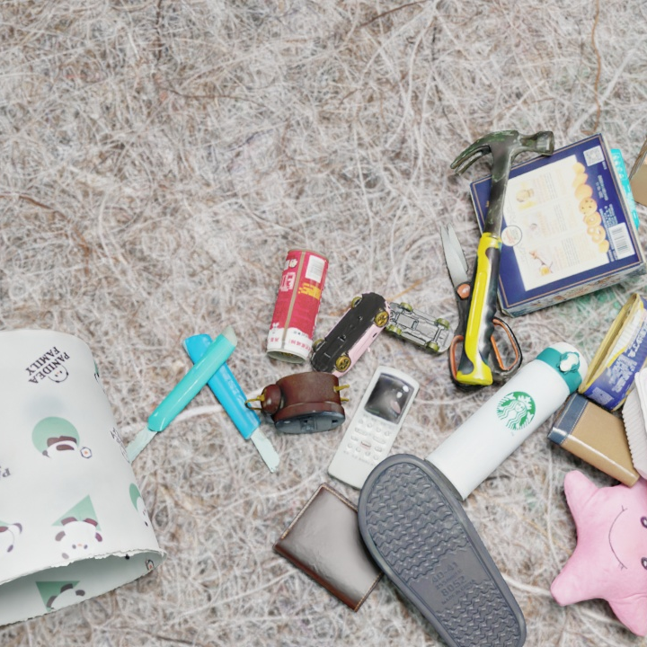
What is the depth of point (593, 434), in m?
0.968
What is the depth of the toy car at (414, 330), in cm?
102.0
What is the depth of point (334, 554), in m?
0.937
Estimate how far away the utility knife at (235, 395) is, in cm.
98.3
